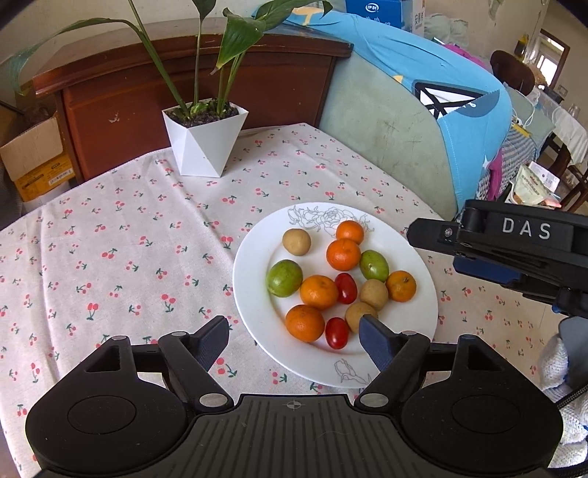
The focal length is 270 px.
Point to the white angular pot, then give the depth in cm. [204, 141], 28.5 cm
Can you tell how far pixel [185, 407] is from the camera? Tell me briefly. Roughly 5.5 cm.
Looking at this photo, is the blue cloth at [434, 85] farther from the camera than pixel [220, 426]? Yes
Is a white plate visible? Yes
Give an estimate of the distance between pixel [278, 186] and pixel [256, 38]. Answer in a sentence. The distance is about 22.2 cm.
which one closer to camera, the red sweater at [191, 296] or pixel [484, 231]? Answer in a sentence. I don't see the red sweater anywhere in the frame.
How far away from the viewer does the brown wooden cabinet at [205, 85] sit? Tell me briefly. Depth: 31.4 cm.
